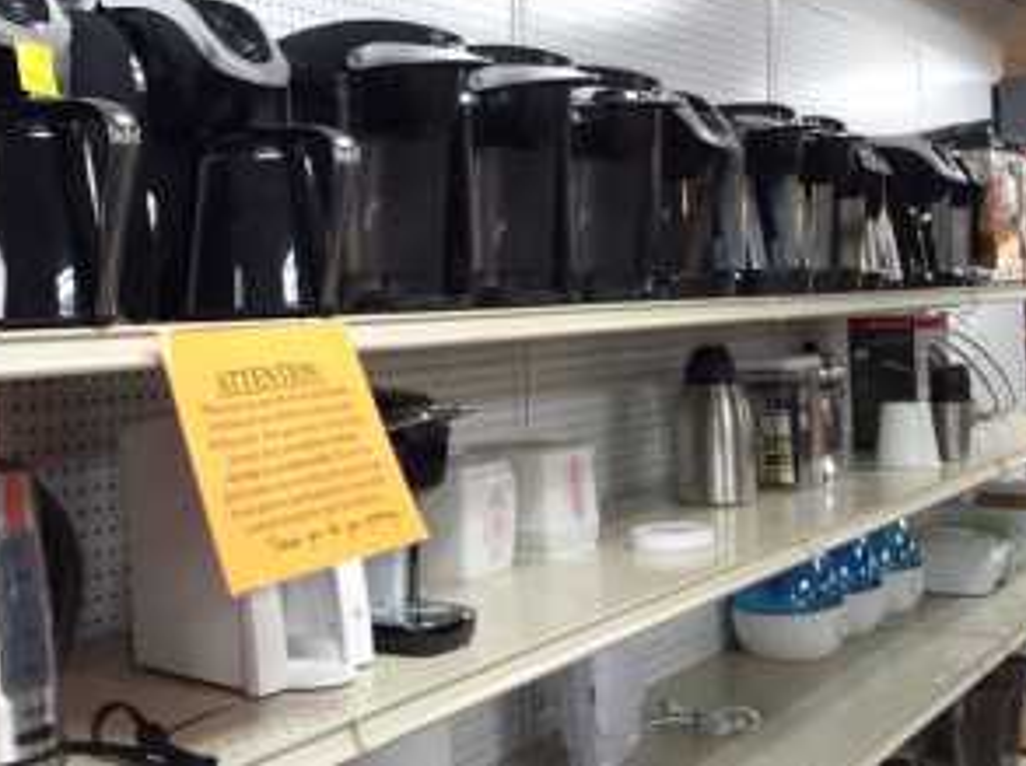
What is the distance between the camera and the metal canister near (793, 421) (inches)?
125.0 in.
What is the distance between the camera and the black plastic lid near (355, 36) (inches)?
87.3 in.
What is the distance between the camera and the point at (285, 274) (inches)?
76.8 in.
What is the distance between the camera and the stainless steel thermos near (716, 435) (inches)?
119.1 in.
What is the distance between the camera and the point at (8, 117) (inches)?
70.1 in.
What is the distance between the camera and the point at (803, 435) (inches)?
126.0 in.
